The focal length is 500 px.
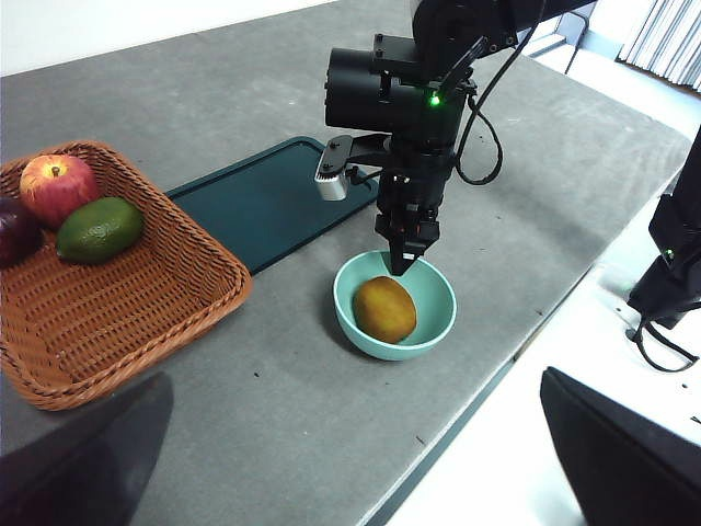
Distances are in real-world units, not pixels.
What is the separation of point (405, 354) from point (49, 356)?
0.310 m

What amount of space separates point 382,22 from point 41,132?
71.7 cm

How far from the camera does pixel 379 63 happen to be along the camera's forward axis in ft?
1.218

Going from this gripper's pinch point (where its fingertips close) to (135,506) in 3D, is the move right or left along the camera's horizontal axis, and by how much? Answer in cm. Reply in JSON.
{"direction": "left", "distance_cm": 4.8}

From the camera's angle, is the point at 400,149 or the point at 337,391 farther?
the point at 337,391

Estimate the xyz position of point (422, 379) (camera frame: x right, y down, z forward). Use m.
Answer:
(0.061, 0.112, 0.481)

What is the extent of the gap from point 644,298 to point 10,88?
0.881 m

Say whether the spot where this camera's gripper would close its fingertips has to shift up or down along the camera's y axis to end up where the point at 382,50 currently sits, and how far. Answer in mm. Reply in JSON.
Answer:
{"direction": "up", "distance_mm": 190}

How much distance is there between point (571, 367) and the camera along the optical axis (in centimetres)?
51.5

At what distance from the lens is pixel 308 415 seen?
1.437 feet

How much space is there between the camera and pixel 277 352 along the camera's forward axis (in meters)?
0.478

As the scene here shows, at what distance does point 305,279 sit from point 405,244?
0.130 metres

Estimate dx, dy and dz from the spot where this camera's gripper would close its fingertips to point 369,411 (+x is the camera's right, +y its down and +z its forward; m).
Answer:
(0.009, 0.104, 0.327)

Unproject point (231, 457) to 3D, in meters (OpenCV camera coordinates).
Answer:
(-0.103, 0.157, 0.404)

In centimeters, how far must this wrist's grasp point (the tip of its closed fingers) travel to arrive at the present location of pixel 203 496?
32.0

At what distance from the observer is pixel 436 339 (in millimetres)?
461

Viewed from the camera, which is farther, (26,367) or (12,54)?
(12,54)

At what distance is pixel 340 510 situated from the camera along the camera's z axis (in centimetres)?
38.9

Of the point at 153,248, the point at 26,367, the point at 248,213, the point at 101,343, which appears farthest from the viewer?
the point at 248,213

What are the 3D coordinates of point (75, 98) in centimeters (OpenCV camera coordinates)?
(-40.6, -23.7, 71.6)

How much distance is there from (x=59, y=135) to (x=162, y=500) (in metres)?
0.507

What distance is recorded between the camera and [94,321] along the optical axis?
460mm

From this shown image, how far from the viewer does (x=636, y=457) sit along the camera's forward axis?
0.085 m

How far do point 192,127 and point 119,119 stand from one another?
9.7 cm

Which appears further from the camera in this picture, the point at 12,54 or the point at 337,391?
the point at 12,54

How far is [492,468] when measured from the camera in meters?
0.430

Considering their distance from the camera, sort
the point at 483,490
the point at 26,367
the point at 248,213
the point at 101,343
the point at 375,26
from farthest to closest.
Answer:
the point at 375,26
the point at 248,213
the point at 101,343
the point at 483,490
the point at 26,367
